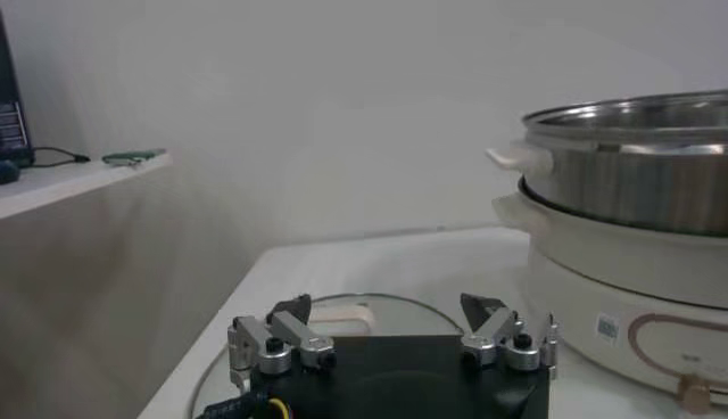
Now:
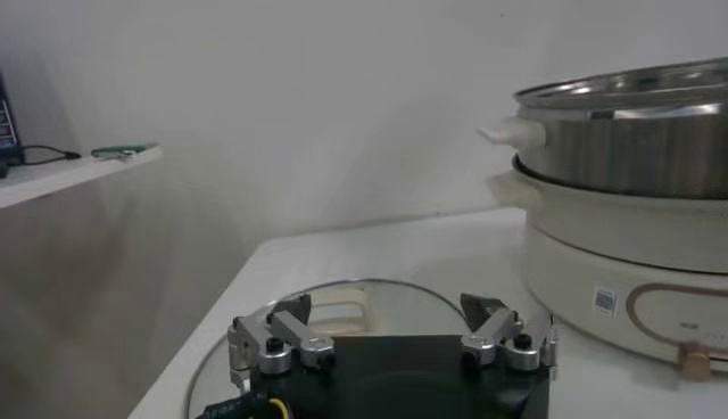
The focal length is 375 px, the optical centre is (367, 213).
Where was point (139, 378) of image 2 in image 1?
[136, 381]
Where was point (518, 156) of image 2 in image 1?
[524, 179]
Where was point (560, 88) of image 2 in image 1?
[568, 112]
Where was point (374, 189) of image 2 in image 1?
[379, 202]
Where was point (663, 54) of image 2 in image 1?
[668, 79]
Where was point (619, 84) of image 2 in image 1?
[626, 110]
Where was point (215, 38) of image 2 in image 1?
[227, 48]
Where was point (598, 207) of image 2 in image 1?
[603, 237]
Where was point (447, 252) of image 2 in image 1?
[450, 268]
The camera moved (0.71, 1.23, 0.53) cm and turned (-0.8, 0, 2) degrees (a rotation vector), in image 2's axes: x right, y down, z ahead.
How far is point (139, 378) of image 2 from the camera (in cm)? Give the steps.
Match in image 1: (136, 381)
Lens distortion: small
With the camera's turn undone = (136, 381) rotated by (0.8, 0, -2) degrees = (143, 383)
Shift in y = 383 − 378 = 5 px, too small to triangulate
Depth by eye ≈ 87.0 cm
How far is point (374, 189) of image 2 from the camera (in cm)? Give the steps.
Match in image 1: (379, 202)
Lens distortion: small
With the camera's turn undone = (379, 202) rotated by (0.8, 0, -2) degrees = (379, 196)
Shift in y = 196 − 189 = 7 px, too small to triangulate
Depth by eye ≈ 69.6 cm
